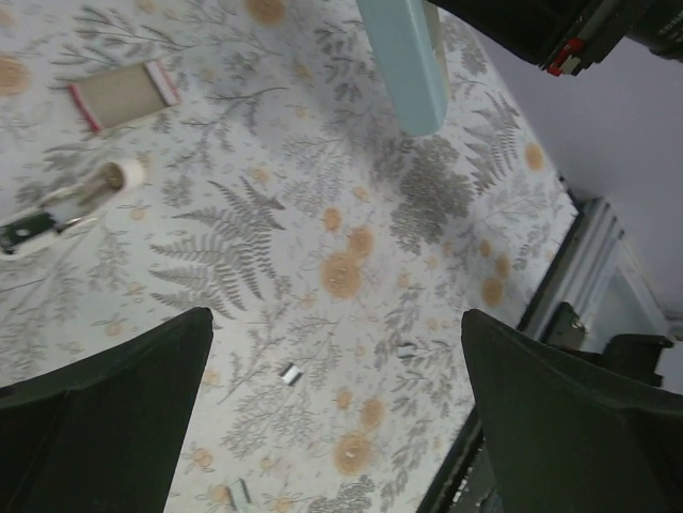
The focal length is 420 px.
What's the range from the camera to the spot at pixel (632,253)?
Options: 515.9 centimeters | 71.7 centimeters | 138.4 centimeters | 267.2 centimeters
71.7 centimeters
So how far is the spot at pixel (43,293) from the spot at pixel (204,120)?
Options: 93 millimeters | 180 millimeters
180 millimeters
